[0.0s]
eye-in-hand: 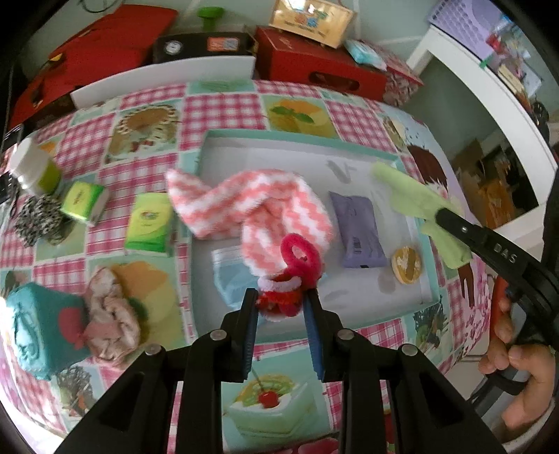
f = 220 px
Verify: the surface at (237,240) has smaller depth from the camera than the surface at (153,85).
Yes.
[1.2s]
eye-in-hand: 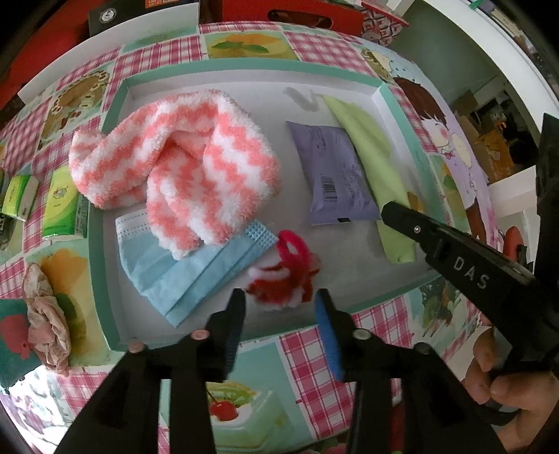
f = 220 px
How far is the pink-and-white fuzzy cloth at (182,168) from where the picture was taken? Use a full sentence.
The pink-and-white fuzzy cloth at (182,168) sits 12.0 cm from the camera.
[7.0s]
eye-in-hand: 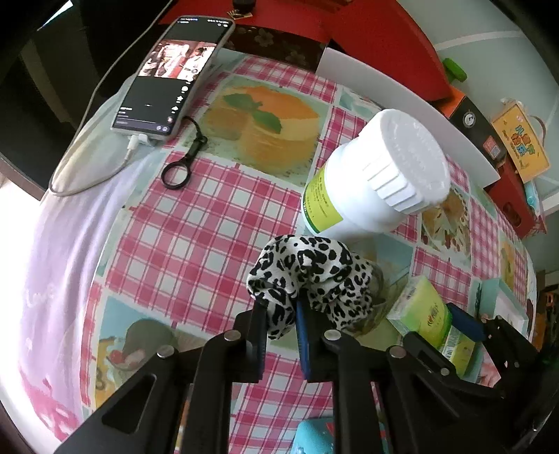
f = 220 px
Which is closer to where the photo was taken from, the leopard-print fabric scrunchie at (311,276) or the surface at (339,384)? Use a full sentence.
Measured from the camera, the closer of the leopard-print fabric scrunchie at (311,276) and the surface at (339,384) is the surface at (339,384).
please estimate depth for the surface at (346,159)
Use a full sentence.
The surface at (346,159) appears at a camera distance of 9.8 cm.
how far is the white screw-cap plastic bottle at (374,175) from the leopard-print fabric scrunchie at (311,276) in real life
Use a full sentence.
The actual distance between the leopard-print fabric scrunchie at (311,276) and the white screw-cap plastic bottle at (374,175) is close to 5.8 cm.
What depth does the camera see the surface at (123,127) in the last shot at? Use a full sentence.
By my estimate, the surface at (123,127) in the last shot is 14.1 cm from the camera.
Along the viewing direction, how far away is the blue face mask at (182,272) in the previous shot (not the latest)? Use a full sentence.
The z-distance from the camera to the blue face mask at (182,272) in the previous shot (not the latest) is 11.5 cm.
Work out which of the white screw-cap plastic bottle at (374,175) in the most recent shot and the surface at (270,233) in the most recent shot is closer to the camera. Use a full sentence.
Comparing the white screw-cap plastic bottle at (374,175) in the most recent shot with the surface at (270,233) in the most recent shot, the nearer to the camera is the white screw-cap plastic bottle at (374,175) in the most recent shot.
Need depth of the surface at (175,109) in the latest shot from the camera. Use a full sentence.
The range from the camera to the surface at (175,109) in the latest shot is 14.8 cm.
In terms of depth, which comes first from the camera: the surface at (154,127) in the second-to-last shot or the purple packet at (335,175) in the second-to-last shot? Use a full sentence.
Out of the surface at (154,127) in the second-to-last shot and the purple packet at (335,175) in the second-to-last shot, closest to the camera is the surface at (154,127) in the second-to-last shot.
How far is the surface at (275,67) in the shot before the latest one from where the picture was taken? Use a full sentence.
The distance from the camera to the surface at (275,67) in the shot before the latest one is 16.5 cm.
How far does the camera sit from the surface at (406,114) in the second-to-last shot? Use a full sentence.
Relative to the camera, the surface at (406,114) in the second-to-last shot sits at a depth of 22.8 cm.
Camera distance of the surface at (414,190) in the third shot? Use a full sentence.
From the lens, the surface at (414,190) in the third shot is about 7.1 cm away.
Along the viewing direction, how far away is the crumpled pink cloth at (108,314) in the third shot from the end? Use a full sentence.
The image puts the crumpled pink cloth at (108,314) in the third shot from the end at a depth of 14.9 cm.
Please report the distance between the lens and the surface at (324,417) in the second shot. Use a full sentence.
The surface at (324,417) in the second shot appears at a camera distance of 13.6 cm.
